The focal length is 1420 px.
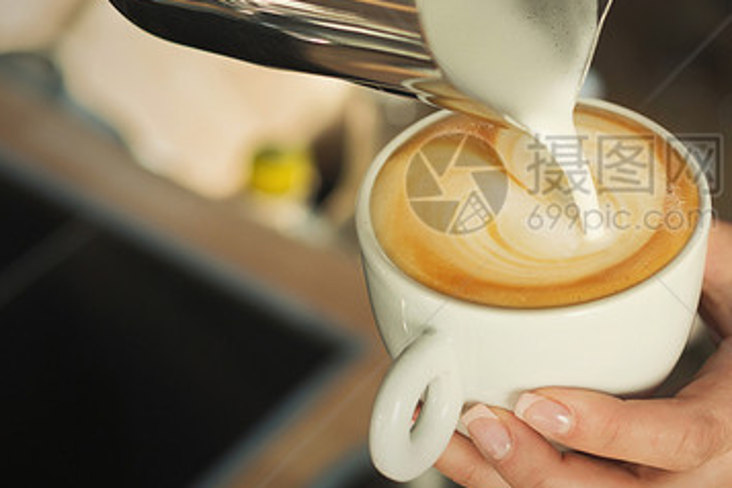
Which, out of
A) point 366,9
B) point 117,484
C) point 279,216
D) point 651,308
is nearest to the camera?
point 366,9

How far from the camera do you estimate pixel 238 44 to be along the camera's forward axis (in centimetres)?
46

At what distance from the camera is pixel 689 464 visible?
514mm

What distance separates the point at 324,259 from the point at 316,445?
15 centimetres

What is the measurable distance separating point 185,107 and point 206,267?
357 mm

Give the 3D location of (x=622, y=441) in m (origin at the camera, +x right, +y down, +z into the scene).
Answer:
(0.09, 0.07, 0.50)

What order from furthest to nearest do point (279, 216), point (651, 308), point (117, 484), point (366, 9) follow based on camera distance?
point (279, 216), point (117, 484), point (651, 308), point (366, 9)

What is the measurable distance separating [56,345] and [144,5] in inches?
17.8

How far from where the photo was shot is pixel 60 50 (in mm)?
1154

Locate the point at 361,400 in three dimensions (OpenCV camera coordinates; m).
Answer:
(0.00, 0.09, 0.82)

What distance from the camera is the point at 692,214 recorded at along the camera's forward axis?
51 centimetres

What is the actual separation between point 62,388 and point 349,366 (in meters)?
0.17

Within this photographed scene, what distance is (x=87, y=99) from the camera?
114 cm

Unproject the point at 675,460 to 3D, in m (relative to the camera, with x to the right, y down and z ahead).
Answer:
(0.11, 0.08, 0.51)

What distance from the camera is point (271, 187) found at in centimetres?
122

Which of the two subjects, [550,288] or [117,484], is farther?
[117,484]

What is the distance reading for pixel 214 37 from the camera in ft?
1.53

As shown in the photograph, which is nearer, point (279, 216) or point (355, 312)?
point (355, 312)

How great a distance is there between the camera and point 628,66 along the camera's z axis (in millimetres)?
788

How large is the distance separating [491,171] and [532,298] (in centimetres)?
8

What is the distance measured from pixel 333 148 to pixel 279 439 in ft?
1.68

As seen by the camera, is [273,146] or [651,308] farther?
[273,146]

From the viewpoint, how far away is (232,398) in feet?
2.87
